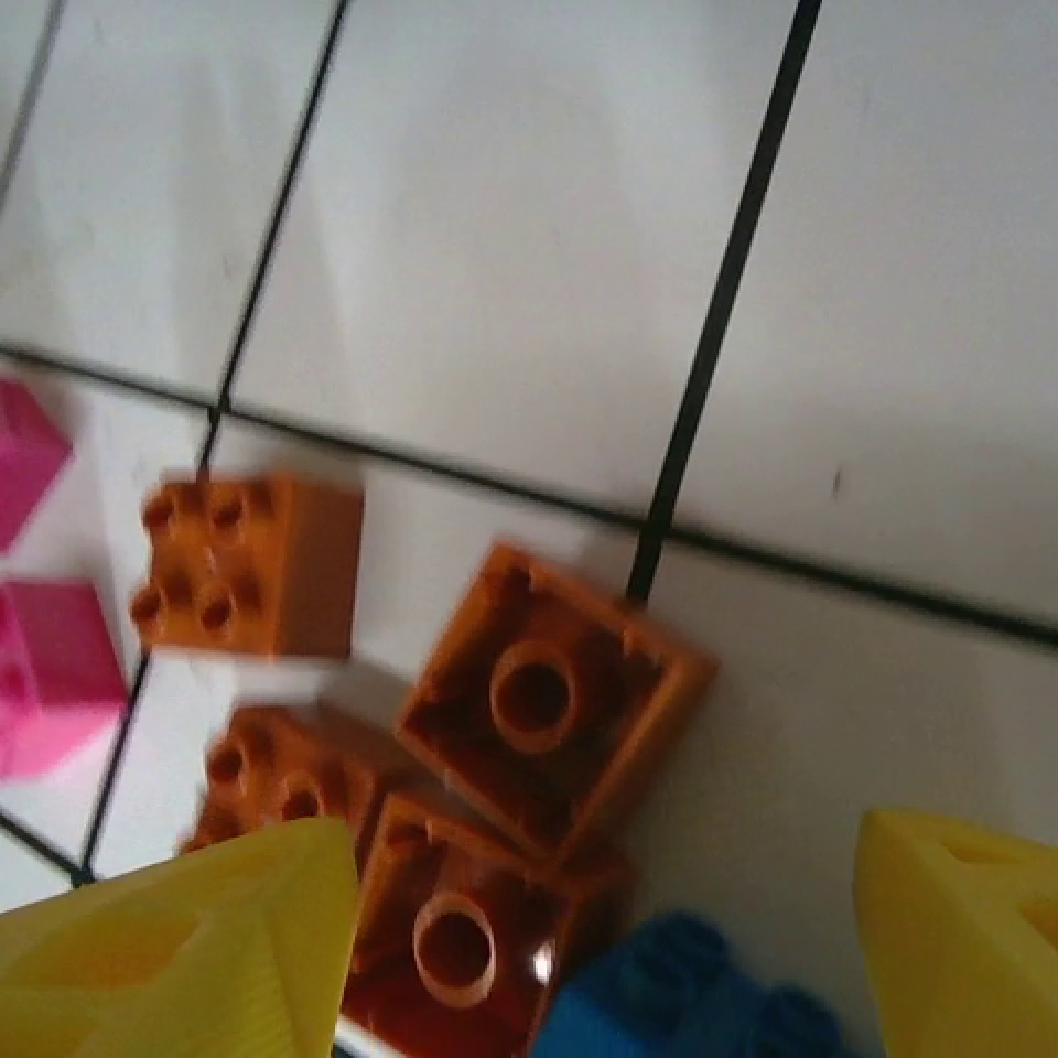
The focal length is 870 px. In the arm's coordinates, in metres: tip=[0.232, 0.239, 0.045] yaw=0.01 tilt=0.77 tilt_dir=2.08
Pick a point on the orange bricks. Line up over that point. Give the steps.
Orange bricks: pixel (538, 695)
Where the gripper would land: (705, 819)
Error right in the picture: about -0.018 m
Error up in the picture: about 0.018 m
Picture right, in the arm's axes = (cos(yaw), sin(yaw)) = (cos(0.01), sin(0.01)) = (1.000, 0.010)
Picture up, in the arm's axes = (-sin(yaw), cos(yaw)) = (-0.010, 1.000)
Move = error right * picture right + error up * picture up = -0.018 * (1.000, 0.010) + 0.018 * (-0.010, 1.000) = (-0.018, 0.018) m
New position = tip + move = (0.232, 0.239) + (-0.018, 0.018) = (0.214, 0.257) m
Distance to move = sqrt((-0.018)^2 + 0.018^2) = 0.025 m
Lined up before moving (within 0.02 m)? 0.025 >= 0.02, so no
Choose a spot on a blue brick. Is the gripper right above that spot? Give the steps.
Blue brick: pixel (673, 1001)
Where the gripper would land: (705, 819)
Error right in the picture: about 0.003 m
Error up in the picture: about -0.018 m
Picture right, in the arm's axes = (cos(yaw), sin(yaw)) = (cos(0.01), sin(0.01)) = (1.000, 0.010)
Picture up, in the arm's axes = (-sin(yaw), cos(yaw)) = (-0.010, 1.000)
Move = error right * picture right + error up * picture up = 0.003 * (1.000, 0.010) + (-0.018) * (-0.010, 1.000) = (0.003, -0.018) m
New position = tip + move = (0.232, 0.239) + (0.003, -0.018) = (0.235, 0.221) m
Distance to move = sqrt(0.003^2 + (-0.018)^2) = 0.018 m
Lined up (within 0.02 m)? 0.018 < 0.02, so yes
